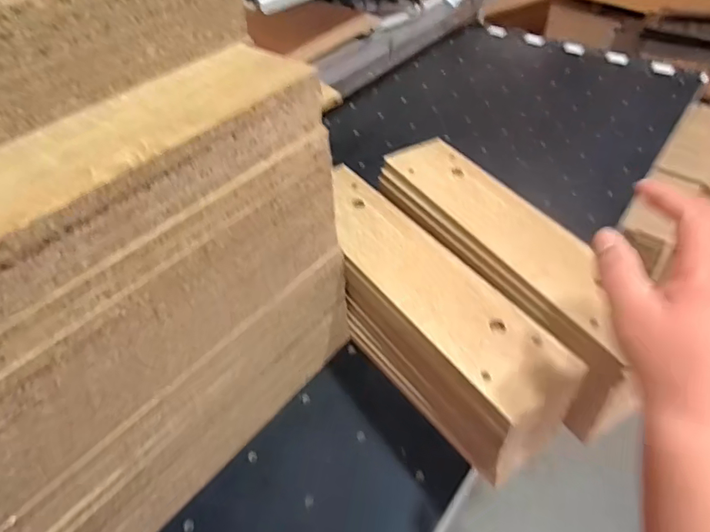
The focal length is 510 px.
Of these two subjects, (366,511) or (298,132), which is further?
(366,511)

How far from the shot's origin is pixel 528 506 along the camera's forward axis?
1224 mm

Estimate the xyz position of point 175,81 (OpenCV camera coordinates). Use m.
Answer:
(-0.137, -0.142, 0.393)

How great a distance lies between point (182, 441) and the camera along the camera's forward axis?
44.1 centimetres

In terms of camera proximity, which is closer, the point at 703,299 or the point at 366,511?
the point at 703,299

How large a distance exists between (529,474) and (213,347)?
1.073 metres

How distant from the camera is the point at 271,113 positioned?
0.386 metres

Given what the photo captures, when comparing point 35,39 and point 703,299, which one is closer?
point 703,299

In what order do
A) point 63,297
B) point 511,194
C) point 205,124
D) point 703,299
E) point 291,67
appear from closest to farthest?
1. point 703,299
2. point 63,297
3. point 205,124
4. point 291,67
5. point 511,194

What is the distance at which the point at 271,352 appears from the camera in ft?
1.649

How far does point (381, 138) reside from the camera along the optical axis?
95.3 cm

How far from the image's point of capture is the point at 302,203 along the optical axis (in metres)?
0.448

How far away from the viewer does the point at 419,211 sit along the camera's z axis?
0.590 metres

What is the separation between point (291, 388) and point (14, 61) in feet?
1.246

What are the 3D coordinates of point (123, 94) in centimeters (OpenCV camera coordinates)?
(-17.1, -12.7, 38.0)

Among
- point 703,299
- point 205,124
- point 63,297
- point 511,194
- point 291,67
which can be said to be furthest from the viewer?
point 511,194

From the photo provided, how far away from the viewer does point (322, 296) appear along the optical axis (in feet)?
1.763

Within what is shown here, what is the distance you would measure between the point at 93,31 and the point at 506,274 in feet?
1.328

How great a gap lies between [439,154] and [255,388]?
1.219 ft

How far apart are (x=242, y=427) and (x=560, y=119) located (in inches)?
32.18

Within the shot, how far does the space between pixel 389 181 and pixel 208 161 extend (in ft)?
1.027

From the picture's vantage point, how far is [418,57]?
3.815 ft

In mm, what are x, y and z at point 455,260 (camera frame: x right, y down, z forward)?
(104, -6, 527)
